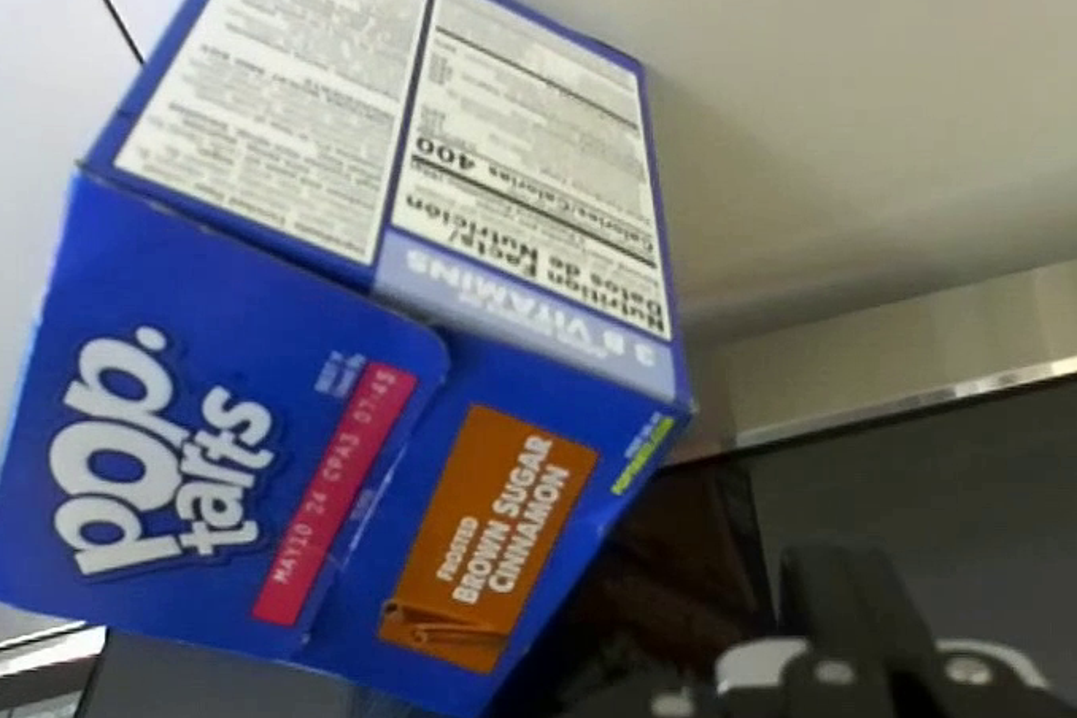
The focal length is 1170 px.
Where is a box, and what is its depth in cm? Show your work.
Position in the image: (353, 388)
Edges: (64, 226), (689, 392)
Apparent size = √((689 − 64)² + (392 − 226)²) = 647 px
Real size ≈ 9.4 cm
Depth = focal length × real size ÷ apparent size = 1170 × 9.4 ÷ 647 = 17.0 cm
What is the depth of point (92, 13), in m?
0.277
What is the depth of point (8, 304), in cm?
32.6
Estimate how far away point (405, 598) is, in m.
0.214
